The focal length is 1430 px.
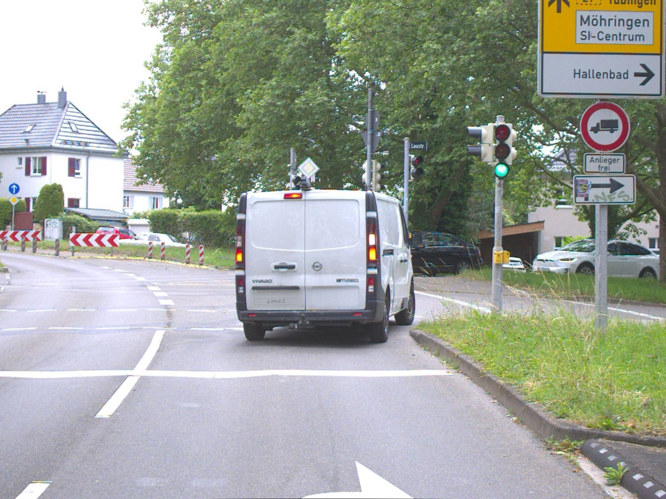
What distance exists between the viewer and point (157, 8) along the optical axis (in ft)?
218

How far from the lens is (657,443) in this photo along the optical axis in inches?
372

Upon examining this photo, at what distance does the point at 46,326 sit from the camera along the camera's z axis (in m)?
21.2

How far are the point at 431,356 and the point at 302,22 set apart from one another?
4282 centimetres

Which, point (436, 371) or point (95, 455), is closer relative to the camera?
point (95, 455)

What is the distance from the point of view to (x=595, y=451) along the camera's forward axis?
31.2 feet

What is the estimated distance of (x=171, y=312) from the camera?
78.9ft

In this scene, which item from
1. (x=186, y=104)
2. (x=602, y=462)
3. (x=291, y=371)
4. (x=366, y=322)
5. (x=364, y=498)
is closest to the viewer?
(x=364, y=498)

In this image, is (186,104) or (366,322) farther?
(186,104)

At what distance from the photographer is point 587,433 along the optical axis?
972 centimetres

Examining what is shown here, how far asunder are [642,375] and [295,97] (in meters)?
38.7

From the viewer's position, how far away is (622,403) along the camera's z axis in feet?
34.2

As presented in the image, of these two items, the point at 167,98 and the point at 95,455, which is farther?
the point at 167,98

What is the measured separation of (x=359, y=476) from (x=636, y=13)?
30.9 ft

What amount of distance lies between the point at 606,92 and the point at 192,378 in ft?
19.7

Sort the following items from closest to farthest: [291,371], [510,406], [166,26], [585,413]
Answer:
[585,413] → [510,406] → [291,371] → [166,26]

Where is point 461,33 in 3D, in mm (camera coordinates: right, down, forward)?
(3312, -5531, 36780)

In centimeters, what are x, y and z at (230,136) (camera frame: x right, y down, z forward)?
(-416, -456, 5791)

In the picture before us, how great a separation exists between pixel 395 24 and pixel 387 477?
2800 centimetres

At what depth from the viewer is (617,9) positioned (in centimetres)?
1665

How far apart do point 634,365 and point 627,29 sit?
4892mm

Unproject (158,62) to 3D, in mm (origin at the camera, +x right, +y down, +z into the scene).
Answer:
(-8672, -9204, 70666)

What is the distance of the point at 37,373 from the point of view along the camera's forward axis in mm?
14835
